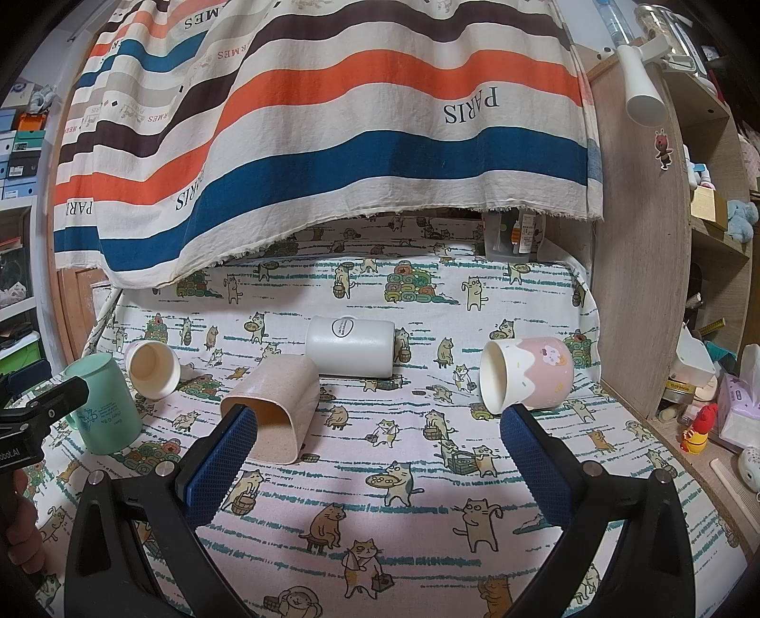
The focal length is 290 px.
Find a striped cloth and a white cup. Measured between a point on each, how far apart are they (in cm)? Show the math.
Striped cloth: at (223, 130), depth: about 30.1 cm
White cup: at (349, 346), depth: about 35.7 cm
Gap in the image plane: about 35.0 cm
Depth gap = 35.7 - 30.1 = 5.6 cm
Total distance = sqrt(gap in the image plane^2 + depth gap^2) = sqrt(35.0^2 + 5.6^2) = 35.4 cm
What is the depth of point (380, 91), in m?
0.296
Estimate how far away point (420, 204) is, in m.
0.385
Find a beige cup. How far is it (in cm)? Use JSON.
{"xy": [280, 389], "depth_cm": 23.6}
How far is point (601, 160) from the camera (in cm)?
29.5
